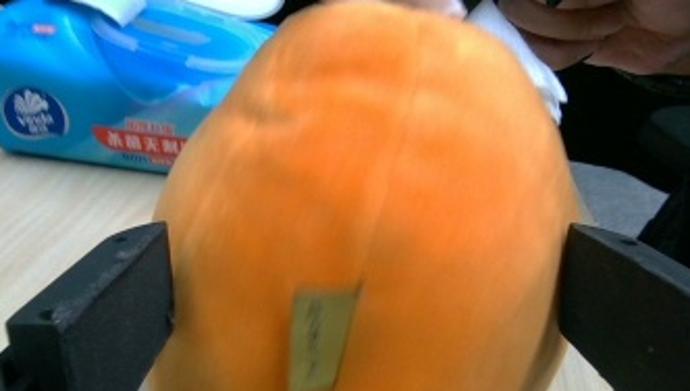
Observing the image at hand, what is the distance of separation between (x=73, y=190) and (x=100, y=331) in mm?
199

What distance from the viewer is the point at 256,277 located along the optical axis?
0.260 ft

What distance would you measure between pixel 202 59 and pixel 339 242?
19.6 cm

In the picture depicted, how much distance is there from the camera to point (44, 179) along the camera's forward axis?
0.232 meters

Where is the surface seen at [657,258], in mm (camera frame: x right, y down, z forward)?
(53, 11, 79)

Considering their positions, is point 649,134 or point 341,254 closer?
point 341,254

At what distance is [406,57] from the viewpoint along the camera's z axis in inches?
3.39

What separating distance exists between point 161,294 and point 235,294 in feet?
0.049

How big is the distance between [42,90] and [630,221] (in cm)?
157.8

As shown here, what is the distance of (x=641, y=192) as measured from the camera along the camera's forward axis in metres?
1.571

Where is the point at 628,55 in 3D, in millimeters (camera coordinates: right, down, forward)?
(137, -68, 226)

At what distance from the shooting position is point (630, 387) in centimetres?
7.7

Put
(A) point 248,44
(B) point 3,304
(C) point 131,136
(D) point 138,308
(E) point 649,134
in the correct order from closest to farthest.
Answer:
(D) point 138,308 < (B) point 3,304 < (C) point 131,136 < (A) point 248,44 < (E) point 649,134

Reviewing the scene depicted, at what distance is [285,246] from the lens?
0.257 ft

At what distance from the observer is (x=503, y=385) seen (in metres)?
0.084

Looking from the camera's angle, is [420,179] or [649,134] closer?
[420,179]

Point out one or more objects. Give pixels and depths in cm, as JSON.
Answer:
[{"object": "fruit", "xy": [362, 236], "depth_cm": 7.7}, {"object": "small sticker", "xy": [321, 340], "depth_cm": 7.7}]

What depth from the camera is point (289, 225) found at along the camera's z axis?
0.257 ft
